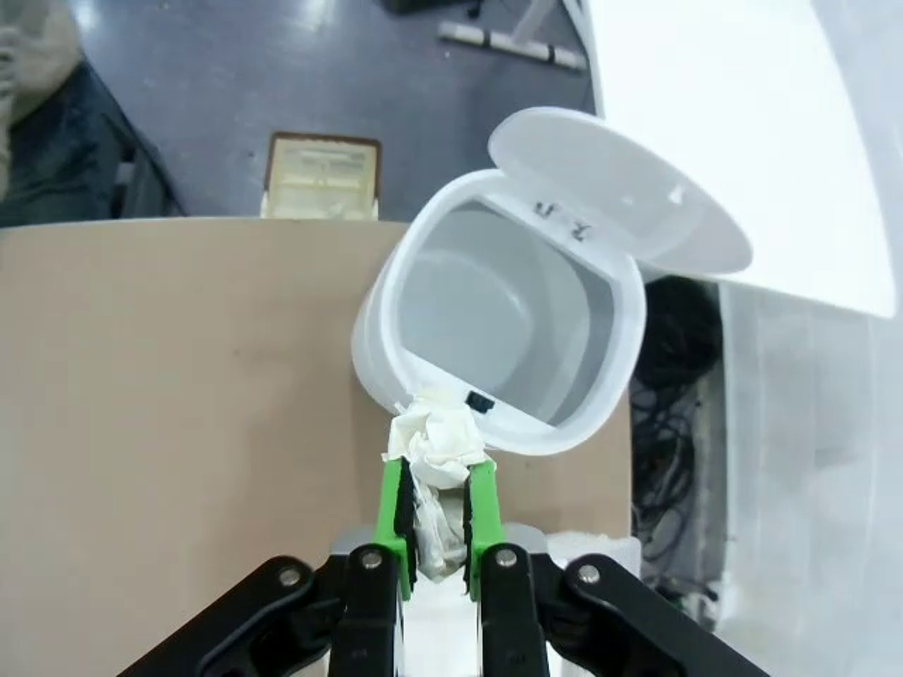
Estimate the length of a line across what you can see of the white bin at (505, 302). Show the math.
Physical span ≈ 13.4 cm
Edges: (432, 198), (628, 376)
Span in the image = √((628 - 432)² + (376 - 198)²) = 265 px
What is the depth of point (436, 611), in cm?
34.6
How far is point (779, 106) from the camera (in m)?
0.546
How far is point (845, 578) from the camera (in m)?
0.964
